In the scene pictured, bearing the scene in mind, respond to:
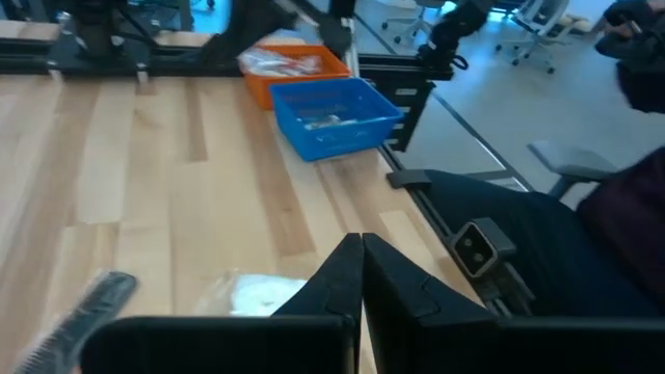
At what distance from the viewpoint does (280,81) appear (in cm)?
47.1

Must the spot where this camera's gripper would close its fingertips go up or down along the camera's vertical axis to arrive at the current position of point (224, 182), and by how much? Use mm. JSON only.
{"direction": "up", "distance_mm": 28}

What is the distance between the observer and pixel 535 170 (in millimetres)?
2286

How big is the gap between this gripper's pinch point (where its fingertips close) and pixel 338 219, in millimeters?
266

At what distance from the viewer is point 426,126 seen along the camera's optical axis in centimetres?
250.3

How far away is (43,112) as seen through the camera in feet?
1.37

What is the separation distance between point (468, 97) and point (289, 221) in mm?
3008

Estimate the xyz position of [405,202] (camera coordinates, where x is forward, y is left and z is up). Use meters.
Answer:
(0.419, -0.088, -0.014)

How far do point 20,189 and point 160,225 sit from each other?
0.14 m

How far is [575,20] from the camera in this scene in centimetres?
348.1

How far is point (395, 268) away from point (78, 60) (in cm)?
57.9

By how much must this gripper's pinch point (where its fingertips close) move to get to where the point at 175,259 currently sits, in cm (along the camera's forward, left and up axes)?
(19.3, 15.4, -4.3)

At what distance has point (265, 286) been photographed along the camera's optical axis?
0.28 metres

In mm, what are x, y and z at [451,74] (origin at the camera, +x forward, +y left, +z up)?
(730, -254, 253)

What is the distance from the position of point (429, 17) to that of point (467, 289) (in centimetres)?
395.2

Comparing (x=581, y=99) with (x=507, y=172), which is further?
(x=581, y=99)

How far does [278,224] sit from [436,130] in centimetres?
232.1

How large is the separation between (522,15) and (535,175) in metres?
2.60

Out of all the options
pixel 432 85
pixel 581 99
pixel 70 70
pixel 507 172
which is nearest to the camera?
pixel 70 70

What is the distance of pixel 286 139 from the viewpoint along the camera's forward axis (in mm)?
467

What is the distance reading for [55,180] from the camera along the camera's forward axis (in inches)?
13.51

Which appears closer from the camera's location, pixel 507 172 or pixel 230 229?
pixel 230 229

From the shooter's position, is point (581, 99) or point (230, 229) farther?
point (581, 99)

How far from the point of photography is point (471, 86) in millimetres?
3168

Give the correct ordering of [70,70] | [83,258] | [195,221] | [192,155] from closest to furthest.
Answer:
[83,258] → [195,221] → [192,155] → [70,70]

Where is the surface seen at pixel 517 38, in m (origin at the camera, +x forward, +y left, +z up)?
(4.006, -2.201, 1.821)

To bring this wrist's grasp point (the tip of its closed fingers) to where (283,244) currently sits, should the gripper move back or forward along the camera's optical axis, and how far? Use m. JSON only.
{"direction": "forward", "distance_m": 0.228}
